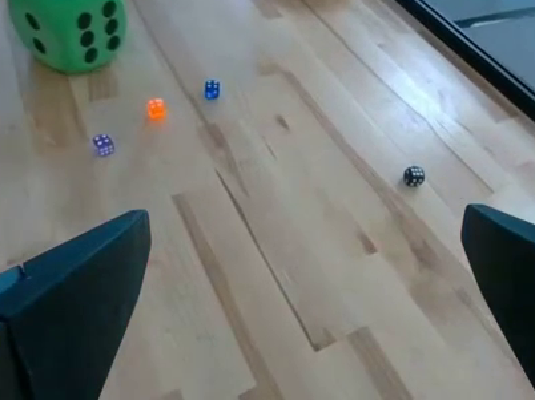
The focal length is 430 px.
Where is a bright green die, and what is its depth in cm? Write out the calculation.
Pixel: (67, 7)
Opposite edges: (16, 29), (122, 2)
Size in the image = sqrt((122 - 16)^2 + (29 - 2)^2) = 109 px
Actual size: about 9.7 cm
Depth = focal length * actual size / size in the image = 430 * 9.7 / 109 = 38.3 cm
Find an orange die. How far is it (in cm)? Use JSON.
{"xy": [155, 108], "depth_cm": 39.6}
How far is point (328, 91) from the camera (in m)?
0.467
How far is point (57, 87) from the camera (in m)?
0.411
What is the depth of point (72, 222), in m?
0.322
